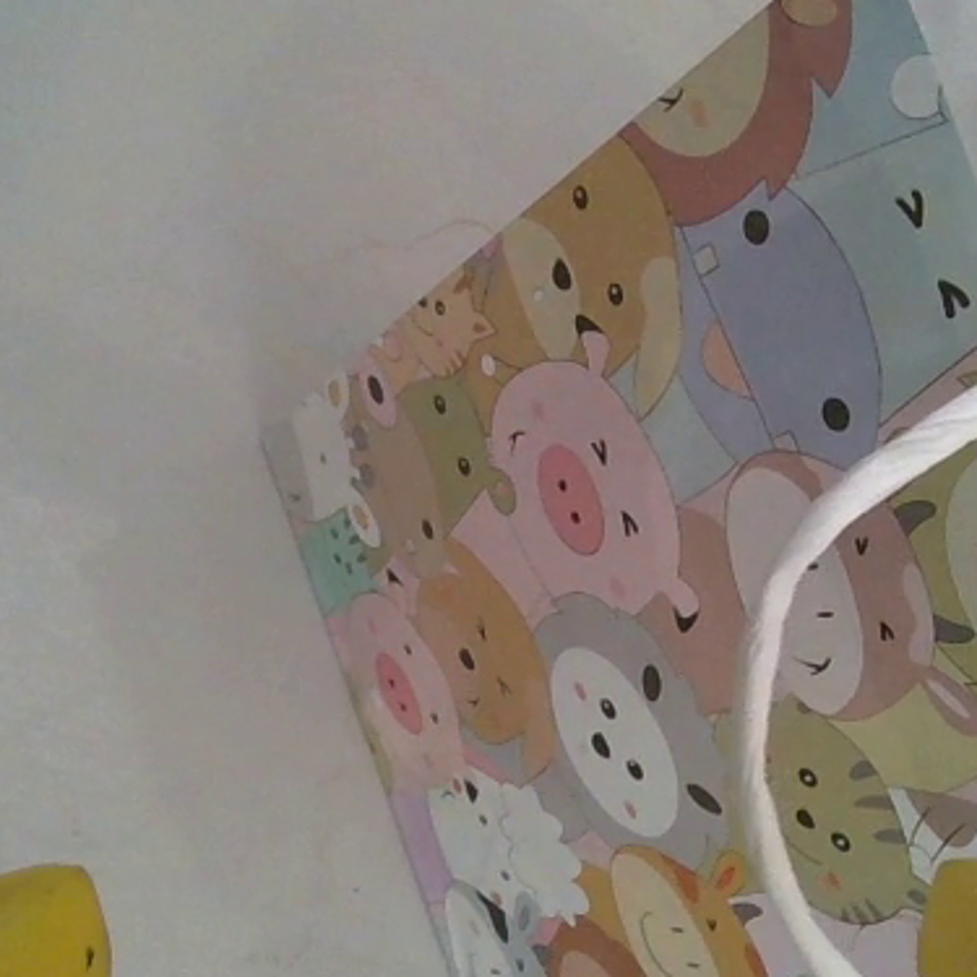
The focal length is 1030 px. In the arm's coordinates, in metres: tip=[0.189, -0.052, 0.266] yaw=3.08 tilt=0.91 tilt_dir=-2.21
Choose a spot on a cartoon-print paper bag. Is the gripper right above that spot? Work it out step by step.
Cartoon-print paper bag: at (551, 488)
Spot straight below the gripper: (10, 851)
Offset right in the image ≈ 0.090 m
Offset up in the image ≈ 0.088 m
Image right, in the arm's axes = (cos(yaw), sin(yaw)) = (cos(3.08), sin(3.08)) = (-0.998, 0.062)
Image up, in the arm's axes = (-sin(yaw), cos(yaw)) = (-0.062, -0.998)
Move = offset right × image right + offset up × image up = 0.090 × (-0.998, 0.062) + 0.088 × (-0.062, -0.998) = (-0.095, -0.082) m
New position = tip + move = (0.189, -0.052) + (-0.095, -0.082) = (0.094, -0.134) m
Length of the move = √((-0.095)² + (-0.082)²) = 0.125 m
Lined up (within 0.02 m)? 0.125 ≥ 0.02, so no
